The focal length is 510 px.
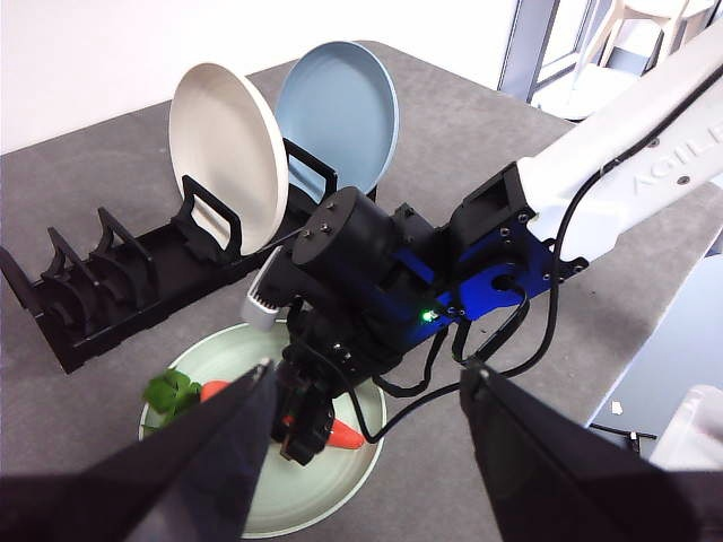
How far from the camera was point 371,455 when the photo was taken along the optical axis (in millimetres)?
424

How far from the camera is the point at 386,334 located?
34.1cm

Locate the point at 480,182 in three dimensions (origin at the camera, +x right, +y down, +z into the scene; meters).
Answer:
(0.160, -0.130, 0.745)

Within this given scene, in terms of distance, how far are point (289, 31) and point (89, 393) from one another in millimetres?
762

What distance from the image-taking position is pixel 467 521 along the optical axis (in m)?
0.404

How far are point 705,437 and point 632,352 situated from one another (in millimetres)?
102

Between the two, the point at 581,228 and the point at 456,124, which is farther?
the point at 456,124

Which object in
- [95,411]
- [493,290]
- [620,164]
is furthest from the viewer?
[95,411]

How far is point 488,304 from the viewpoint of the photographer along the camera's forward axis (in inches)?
13.56

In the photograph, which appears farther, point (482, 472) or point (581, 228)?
point (581, 228)

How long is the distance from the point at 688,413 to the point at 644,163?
12.61 inches

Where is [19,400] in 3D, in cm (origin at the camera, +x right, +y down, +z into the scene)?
(-31.1, 11.4, 45.6)

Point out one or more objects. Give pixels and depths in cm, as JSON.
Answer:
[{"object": "cream plate", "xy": [220, 153], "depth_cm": 58.2}, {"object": "blue plate", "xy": [345, 107], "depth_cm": 65.5}, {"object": "plate rack", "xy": [125, 277], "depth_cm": 53.6}]

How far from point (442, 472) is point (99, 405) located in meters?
0.305

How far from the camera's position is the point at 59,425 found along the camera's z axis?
0.442m

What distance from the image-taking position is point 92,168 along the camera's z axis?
2.362 feet

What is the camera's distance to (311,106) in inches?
26.32

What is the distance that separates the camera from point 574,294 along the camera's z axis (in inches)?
23.30
